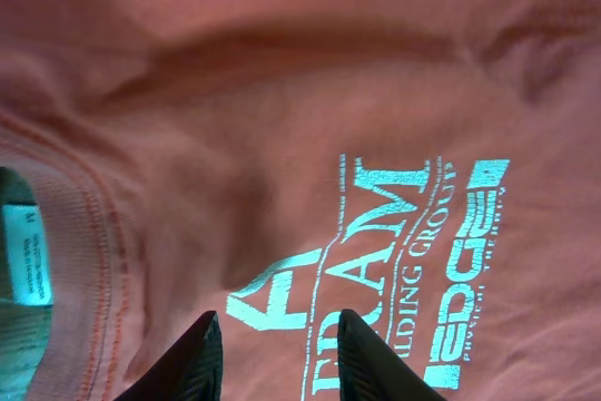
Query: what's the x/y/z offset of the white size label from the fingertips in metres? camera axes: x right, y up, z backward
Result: (-0.079, 0.016, -0.016)
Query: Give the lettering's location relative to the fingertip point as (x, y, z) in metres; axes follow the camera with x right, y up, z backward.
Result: (0.040, 0.018, -0.032)
